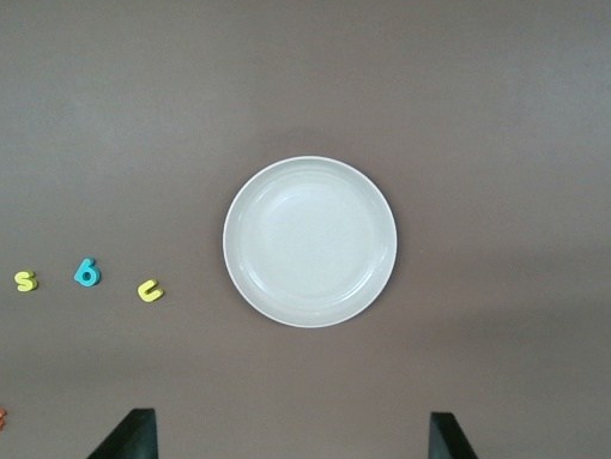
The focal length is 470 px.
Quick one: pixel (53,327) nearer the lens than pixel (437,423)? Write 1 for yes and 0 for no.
0
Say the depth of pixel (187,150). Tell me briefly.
About 55.0cm.
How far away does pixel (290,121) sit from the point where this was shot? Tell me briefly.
Its depth is about 53.9cm.
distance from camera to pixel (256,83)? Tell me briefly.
Approximately 53.6cm.
